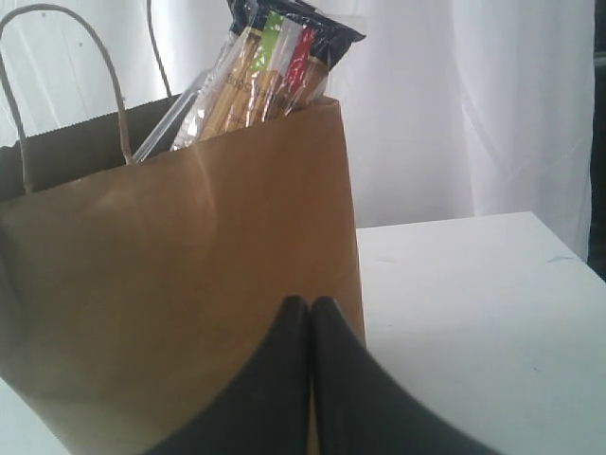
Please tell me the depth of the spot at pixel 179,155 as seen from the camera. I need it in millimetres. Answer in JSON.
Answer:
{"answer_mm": 266}
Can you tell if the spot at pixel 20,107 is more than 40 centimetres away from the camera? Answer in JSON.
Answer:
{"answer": true}
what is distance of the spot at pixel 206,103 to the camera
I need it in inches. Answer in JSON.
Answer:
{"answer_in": 10.9}
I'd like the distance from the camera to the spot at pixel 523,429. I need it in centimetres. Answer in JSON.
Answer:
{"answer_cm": 36.2}
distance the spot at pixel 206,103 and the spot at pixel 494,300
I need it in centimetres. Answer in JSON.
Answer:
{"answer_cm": 40.2}
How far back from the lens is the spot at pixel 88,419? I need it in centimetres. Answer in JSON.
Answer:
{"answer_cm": 30.4}
